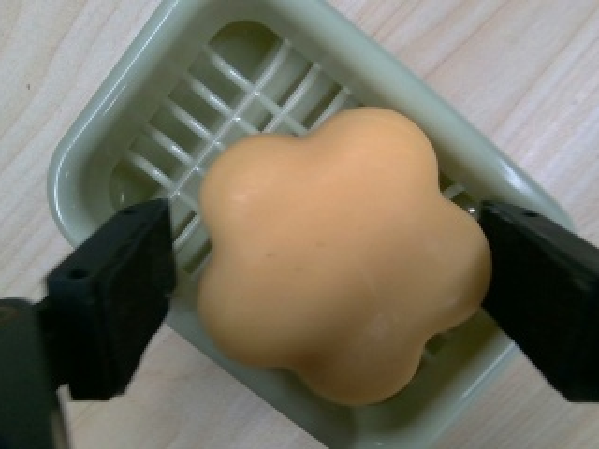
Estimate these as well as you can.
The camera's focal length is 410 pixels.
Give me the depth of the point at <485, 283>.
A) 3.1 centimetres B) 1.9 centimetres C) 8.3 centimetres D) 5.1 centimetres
C) 8.3 centimetres
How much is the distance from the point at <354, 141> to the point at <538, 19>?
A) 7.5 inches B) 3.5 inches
B) 3.5 inches
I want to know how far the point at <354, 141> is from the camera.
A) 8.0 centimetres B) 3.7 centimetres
A) 8.0 centimetres
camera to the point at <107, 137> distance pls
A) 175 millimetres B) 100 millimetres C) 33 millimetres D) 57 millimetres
B) 100 millimetres
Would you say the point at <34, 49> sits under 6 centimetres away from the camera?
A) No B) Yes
A) No
